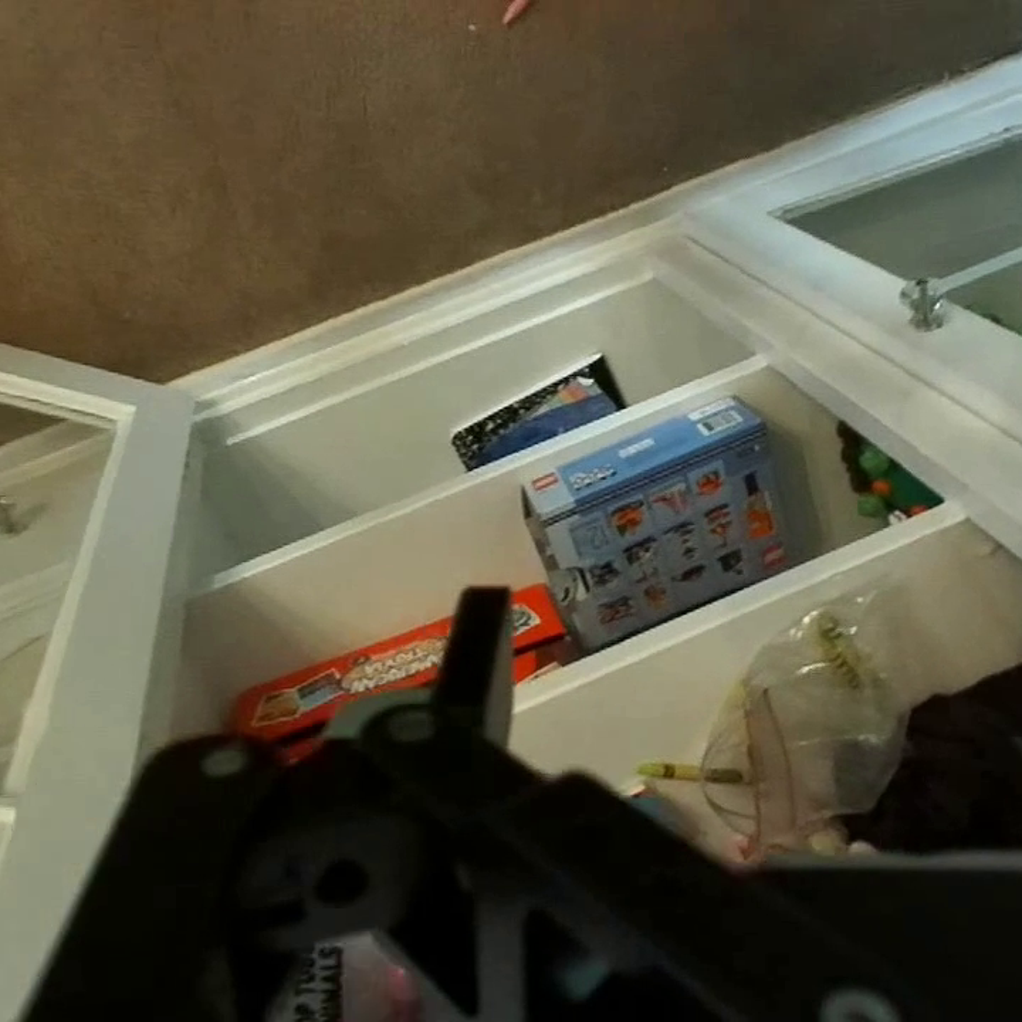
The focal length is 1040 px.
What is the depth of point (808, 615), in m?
0.613
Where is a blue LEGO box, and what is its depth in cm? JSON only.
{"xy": [657, 527], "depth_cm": 82.1}
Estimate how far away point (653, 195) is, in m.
1.176
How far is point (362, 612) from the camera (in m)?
0.851
